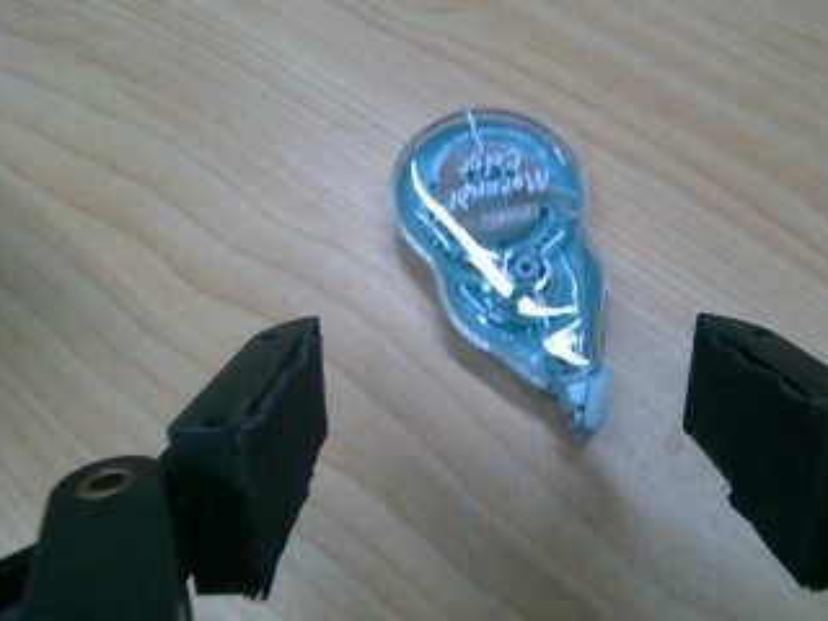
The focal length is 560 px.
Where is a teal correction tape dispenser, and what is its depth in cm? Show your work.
Location: (490, 205)
Edges: (448, 314), (589, 238)
Apparent size = √((589 - 448)² + (314 - 238)²) = 160 px
True size ≈ 4.0 cm
Distance from the camera = focal length × true size / apparent size = 560 × 4.0 / 160 = 14.0 cm
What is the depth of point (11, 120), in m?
0.171
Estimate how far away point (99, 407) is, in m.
0.132
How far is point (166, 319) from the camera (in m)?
0.142
